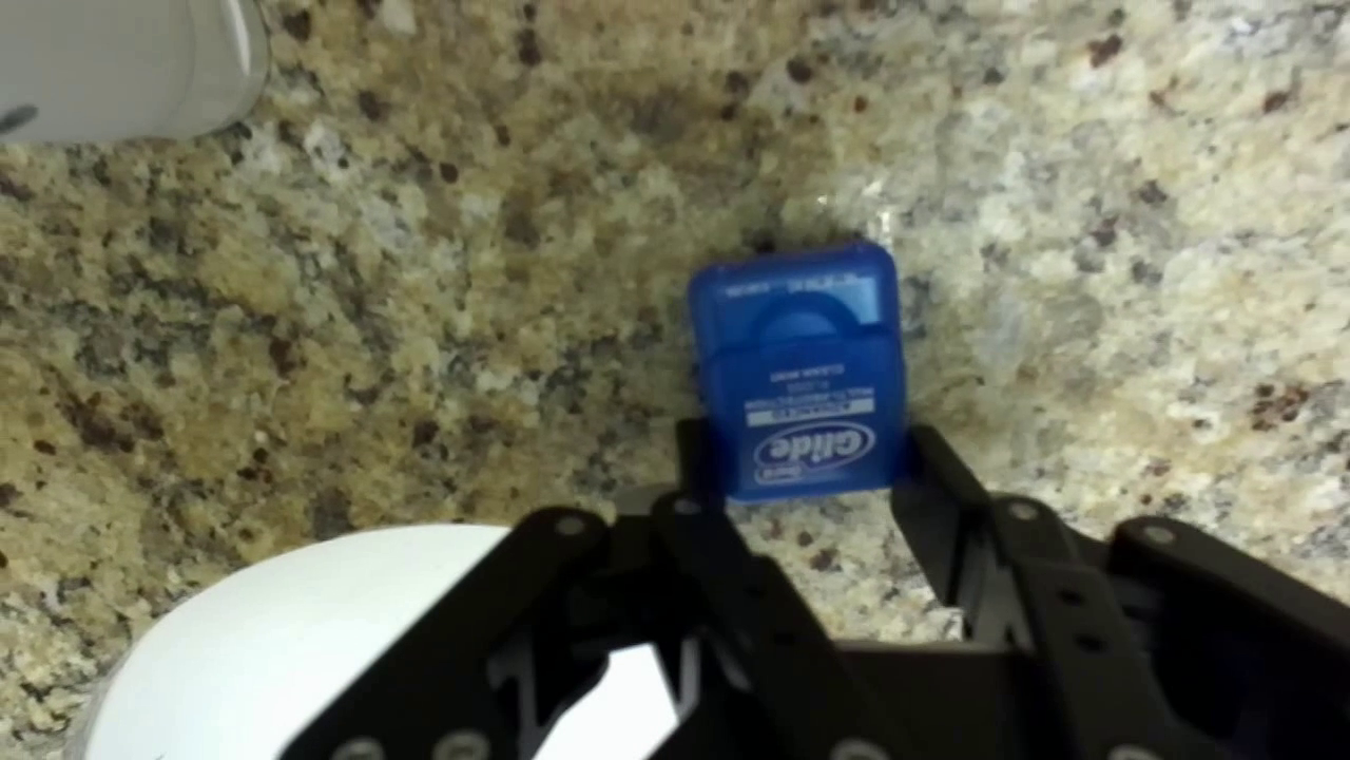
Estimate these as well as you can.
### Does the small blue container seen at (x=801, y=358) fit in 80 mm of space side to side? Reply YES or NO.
YES.

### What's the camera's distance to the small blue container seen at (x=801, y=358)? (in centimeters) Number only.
14.5

